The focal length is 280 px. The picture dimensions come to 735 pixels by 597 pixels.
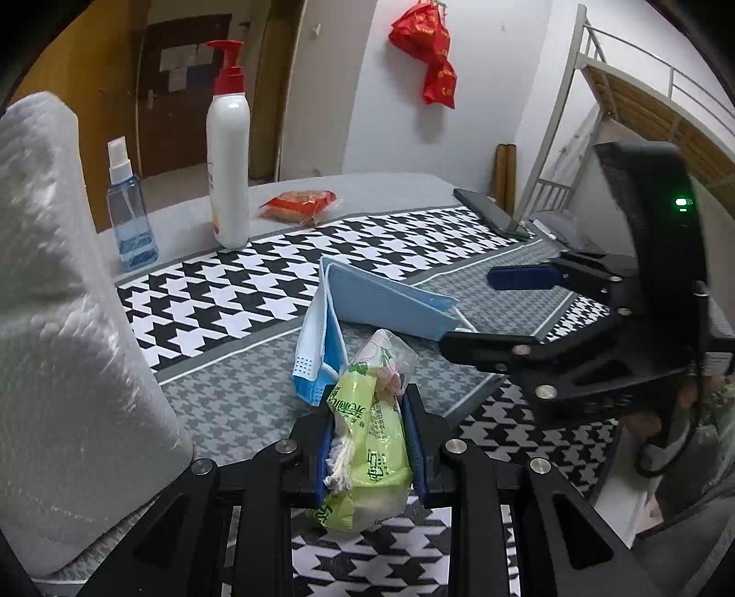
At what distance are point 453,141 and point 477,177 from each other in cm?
49.2

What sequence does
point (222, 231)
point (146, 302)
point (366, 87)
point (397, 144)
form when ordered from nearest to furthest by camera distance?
point (146, 302), point (222, 231), point (366, 87), point (397, 144)

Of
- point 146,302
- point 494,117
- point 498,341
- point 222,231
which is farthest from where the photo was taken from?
point 494,117

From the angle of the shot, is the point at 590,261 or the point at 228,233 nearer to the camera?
the point at 590,261

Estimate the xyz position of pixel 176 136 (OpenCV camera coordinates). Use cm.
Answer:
(-228.5, -216.8, 221.0)

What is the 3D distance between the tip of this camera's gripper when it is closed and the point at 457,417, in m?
0.069

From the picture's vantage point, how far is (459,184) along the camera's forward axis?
1.792 meters

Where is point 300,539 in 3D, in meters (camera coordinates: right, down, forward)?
(-0.032, 0.102, 0.100)

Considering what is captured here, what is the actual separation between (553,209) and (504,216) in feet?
5.105

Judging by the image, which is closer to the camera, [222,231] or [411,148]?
[222,231]

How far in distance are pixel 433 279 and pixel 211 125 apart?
24.3 centimetres

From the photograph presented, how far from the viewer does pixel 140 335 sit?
0.514ft

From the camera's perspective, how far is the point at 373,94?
0.999 m

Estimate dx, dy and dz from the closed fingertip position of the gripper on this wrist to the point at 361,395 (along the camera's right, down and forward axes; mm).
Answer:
(-2, -10, -39)

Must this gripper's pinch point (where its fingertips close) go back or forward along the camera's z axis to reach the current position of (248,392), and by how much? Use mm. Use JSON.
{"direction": "forward", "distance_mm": 20}

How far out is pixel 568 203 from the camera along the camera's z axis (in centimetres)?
164.8

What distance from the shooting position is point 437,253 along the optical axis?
30.0cm

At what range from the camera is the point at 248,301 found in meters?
0.201

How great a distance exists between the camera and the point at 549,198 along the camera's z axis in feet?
4.513

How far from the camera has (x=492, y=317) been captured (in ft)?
0.784

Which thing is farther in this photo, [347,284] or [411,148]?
[411,148]

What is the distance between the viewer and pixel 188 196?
197.7cm

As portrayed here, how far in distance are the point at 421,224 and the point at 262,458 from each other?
338 mm

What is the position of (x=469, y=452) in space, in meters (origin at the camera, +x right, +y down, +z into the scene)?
(0.030, 0.040, 0.075)

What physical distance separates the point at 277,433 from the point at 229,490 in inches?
3.09

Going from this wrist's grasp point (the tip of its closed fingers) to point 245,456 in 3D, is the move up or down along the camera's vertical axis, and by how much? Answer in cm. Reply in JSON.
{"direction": "down", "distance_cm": 3.6}

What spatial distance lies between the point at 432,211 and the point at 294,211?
212 mm
